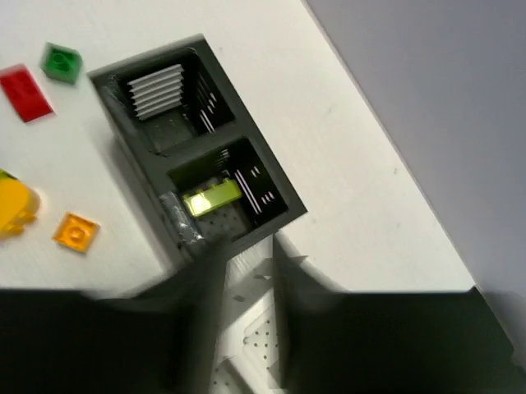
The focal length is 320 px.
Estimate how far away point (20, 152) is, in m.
0.350
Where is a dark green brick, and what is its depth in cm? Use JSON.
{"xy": [61, 65], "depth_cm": 36.2}
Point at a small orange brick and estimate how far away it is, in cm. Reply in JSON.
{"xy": [76, 233], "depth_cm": 33.5}
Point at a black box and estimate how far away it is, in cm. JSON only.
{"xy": [186, 131], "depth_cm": 38.0}
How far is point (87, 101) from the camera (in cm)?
38.0
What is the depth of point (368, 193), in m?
0.459
